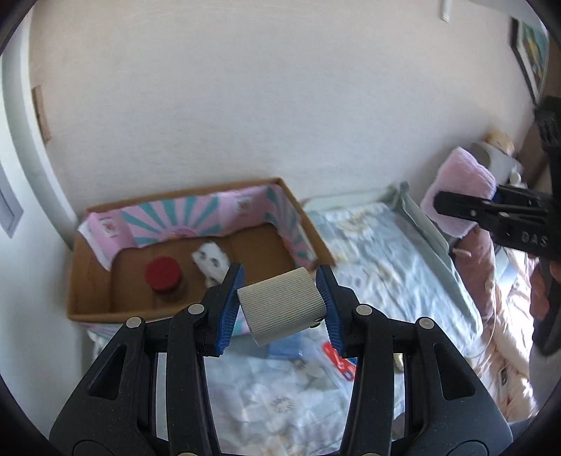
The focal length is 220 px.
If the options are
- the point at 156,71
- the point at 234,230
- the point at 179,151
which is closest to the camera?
the point at 156,71

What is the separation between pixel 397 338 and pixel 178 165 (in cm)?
30.0

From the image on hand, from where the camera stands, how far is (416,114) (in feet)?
1.067

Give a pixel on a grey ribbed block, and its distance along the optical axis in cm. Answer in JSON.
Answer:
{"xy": [282, 307], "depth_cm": 9.5}

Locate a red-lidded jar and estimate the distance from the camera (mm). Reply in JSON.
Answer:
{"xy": [164, 275], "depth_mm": 252}

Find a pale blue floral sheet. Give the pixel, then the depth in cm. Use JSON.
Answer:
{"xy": [379, 253], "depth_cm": 39.4}

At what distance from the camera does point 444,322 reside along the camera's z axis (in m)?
0.292

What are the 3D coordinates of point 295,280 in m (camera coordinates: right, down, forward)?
(0.008, 0.028, 0.104)

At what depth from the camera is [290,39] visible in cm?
19.2

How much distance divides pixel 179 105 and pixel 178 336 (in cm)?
25.0

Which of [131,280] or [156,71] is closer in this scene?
[156,71]

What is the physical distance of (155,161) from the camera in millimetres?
250

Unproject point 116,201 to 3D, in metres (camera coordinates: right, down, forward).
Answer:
(-0.236, -0.030, 0.248)

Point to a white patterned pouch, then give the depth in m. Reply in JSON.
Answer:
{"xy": [212, 261], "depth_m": 0.285}

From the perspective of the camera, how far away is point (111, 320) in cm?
15.3

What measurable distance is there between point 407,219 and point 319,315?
47.7cm

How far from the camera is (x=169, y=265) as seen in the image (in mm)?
264

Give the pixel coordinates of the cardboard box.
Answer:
(91,277)

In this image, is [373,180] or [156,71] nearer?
[156,71]

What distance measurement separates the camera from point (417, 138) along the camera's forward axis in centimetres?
37.2

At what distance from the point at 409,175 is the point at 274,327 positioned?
19.85 inches

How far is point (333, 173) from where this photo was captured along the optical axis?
0.375 metres
